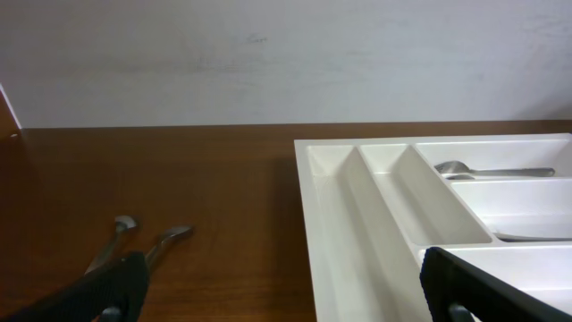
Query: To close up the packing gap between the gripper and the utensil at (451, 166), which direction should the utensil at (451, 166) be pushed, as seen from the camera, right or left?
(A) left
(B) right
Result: A
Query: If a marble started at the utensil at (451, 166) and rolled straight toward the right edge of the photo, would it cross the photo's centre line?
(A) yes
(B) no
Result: B
